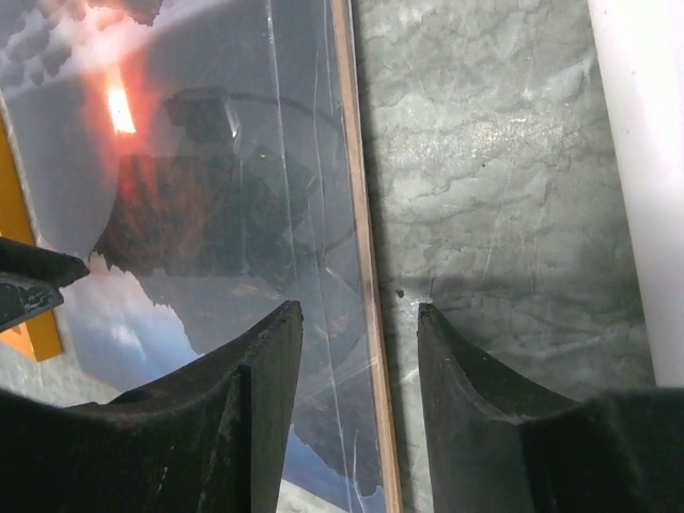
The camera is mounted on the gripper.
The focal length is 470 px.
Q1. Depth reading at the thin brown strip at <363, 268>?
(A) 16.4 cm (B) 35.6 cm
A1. (A) 16.4 cm

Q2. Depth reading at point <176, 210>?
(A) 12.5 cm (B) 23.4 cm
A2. (B) 23.4 cm

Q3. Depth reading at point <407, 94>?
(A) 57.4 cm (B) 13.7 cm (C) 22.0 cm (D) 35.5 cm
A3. (B) 13.7 cm

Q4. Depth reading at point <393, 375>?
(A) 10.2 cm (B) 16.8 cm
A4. (B) 16.8 cm

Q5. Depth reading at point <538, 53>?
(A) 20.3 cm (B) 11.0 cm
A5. (B) 11.0 cm

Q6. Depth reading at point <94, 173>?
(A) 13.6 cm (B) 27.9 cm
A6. (B) 27.9 cm

